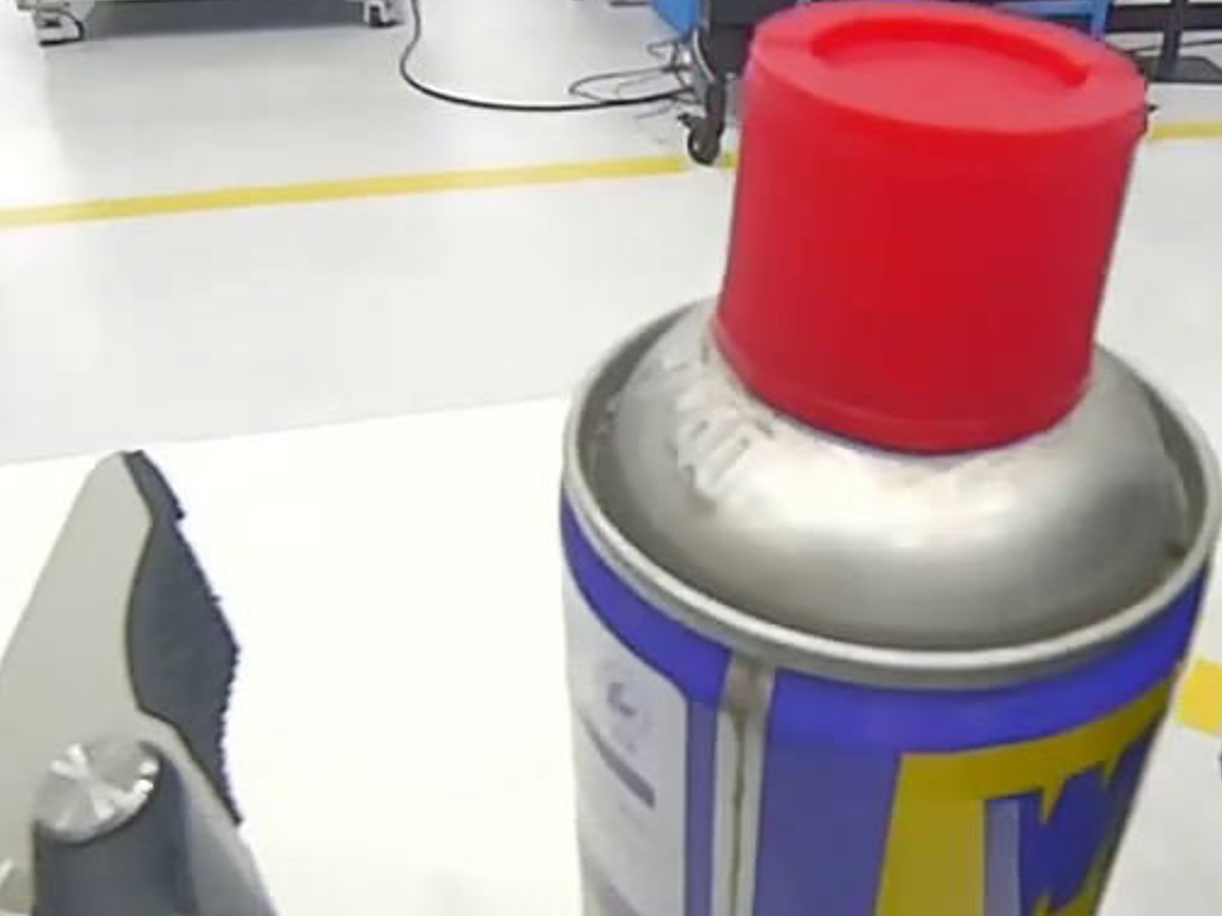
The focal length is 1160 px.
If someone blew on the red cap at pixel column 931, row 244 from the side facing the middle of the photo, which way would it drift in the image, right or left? Right.
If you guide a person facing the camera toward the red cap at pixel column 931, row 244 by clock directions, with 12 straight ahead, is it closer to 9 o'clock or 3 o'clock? 9 o'clock.
